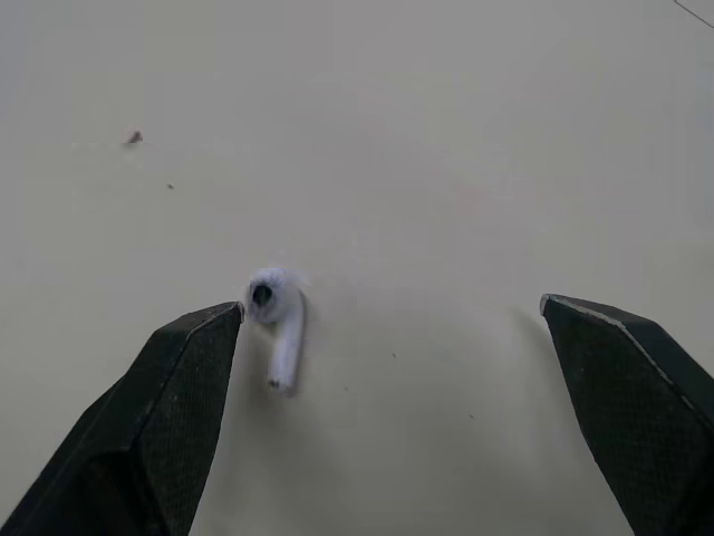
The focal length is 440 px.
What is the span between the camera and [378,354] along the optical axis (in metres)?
0.11

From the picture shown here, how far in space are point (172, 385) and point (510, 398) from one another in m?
0.08

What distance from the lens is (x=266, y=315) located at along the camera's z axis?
109 mm

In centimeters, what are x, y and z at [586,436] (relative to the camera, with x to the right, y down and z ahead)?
(4.4, 3.2, 8.3)

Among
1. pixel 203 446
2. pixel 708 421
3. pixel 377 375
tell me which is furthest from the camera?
pixel 377 375

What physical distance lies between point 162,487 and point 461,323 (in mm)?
77

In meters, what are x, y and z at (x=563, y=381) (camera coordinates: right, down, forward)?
(0.050, 0.026, 0.104)

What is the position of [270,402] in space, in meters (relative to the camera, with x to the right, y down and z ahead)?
(-0.020, 0.031, 0.103)

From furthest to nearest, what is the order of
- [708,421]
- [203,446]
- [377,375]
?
[377,375], [203,446], [708,421]

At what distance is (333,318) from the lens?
112 mm

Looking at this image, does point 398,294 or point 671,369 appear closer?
point 671,369

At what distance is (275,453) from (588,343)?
70 millimetres

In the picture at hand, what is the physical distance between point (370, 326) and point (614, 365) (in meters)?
0.06

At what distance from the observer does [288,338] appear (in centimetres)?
10.8

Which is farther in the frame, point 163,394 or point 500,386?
point 500,386

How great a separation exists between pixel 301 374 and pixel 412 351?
0.092ft

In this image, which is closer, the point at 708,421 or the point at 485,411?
the point at 708,421

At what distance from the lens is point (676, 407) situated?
0.06m

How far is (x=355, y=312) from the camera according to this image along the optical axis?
0.11 metres

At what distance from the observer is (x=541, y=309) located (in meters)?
0.10

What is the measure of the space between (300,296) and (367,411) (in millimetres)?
33

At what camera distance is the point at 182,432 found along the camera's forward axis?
6.9 cm

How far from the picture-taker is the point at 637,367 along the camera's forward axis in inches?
2.66
